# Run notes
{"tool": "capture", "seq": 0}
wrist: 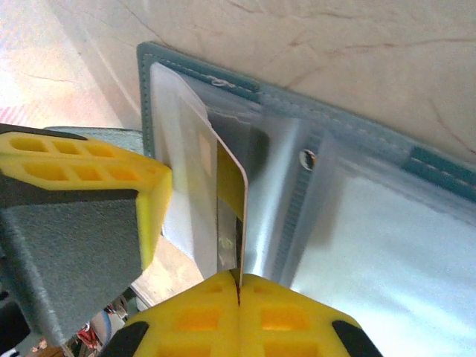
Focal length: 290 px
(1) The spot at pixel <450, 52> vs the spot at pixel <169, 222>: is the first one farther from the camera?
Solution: nope
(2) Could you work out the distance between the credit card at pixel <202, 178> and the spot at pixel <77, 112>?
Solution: approx. 11.9 cm
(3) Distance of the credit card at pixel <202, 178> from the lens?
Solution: approx. 11.2 cm
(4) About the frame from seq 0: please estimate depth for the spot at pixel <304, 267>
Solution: approx. 10.3 cm
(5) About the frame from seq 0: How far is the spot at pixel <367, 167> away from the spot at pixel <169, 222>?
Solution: approx. 10.7 cm
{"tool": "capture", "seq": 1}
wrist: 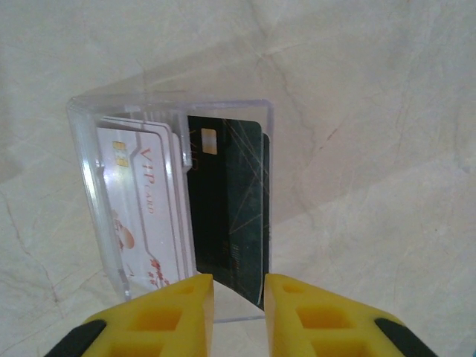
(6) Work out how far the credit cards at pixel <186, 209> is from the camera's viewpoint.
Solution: approx. 12.2 cm
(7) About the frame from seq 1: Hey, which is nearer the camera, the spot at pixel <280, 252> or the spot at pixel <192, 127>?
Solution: the spot at pixel <192, 127>
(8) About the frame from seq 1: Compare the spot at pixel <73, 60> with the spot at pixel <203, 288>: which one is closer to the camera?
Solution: the spot at pixel <203, 288>
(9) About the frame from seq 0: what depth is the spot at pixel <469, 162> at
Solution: approx. 6.1 cm
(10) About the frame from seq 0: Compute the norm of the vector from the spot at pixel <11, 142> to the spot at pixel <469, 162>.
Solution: approx. 12.5 cm
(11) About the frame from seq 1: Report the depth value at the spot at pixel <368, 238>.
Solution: approx. 23.2 cm
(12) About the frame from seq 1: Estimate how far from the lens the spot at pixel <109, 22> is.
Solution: approx. 13.8 cm
